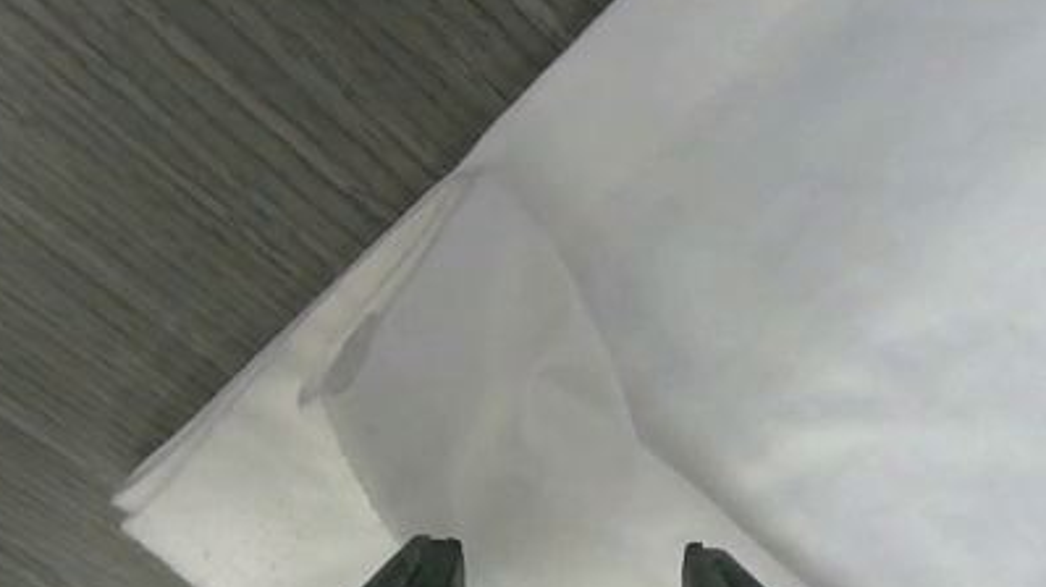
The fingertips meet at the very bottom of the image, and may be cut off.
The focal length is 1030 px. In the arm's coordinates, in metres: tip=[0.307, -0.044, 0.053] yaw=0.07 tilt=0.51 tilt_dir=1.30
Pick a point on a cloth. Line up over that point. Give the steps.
Cloth: pixel (947, 258)
Where the gripper would land: (532, 463)
Error right in the picture ≈ 0.076 m
Error up in the picture ≈ 0.034 m
Picture right, in the arm's axes = (cos(yaw), sin(yaw)) = (cos(0.07), sin(0.07)) = (0.998, 0.070)
Picture up, in the arm's axes = (-sin(yaw), cos(yaw)) = (-0.070, 0.998)
Move = error right × picture right + error up × picture up = 0.076 × (0.998, 0.070) + 0.034 × (-0.070, 0.998) = (0.073, 0.039) m
New position = tip + move = (0.307, -0.044) + (0.073, 0.039) = (0.380, -0.005) m
Length of the move = √(0.073² + 0.039²) = 0.083 m
Lined up to begin with (within 0.02 m)? 0.083 ≥ 0.02, so no
